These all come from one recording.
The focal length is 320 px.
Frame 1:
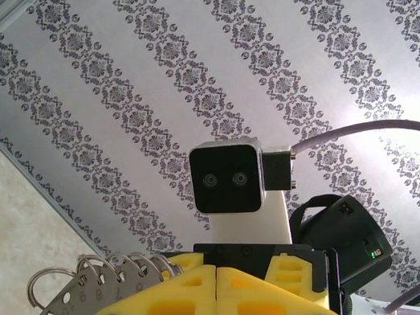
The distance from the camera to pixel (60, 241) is 53 cm.
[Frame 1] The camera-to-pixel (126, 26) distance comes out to 59 cm.
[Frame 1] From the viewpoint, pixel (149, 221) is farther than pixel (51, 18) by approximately 9 cm.
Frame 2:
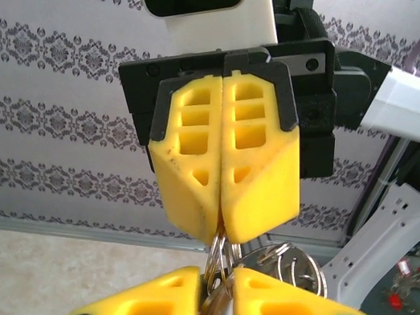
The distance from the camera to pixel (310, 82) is 15 cm.
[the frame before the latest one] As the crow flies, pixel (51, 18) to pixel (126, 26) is 14 cm.
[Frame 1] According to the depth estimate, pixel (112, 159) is 65 cm from the camera.
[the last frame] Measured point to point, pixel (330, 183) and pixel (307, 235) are 16 cm apart.
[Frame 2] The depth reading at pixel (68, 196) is 70 cm.
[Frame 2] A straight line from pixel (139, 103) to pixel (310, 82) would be 8 cm long.
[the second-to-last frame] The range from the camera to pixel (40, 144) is 64 cm.
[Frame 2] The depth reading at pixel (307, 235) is 82 cm.
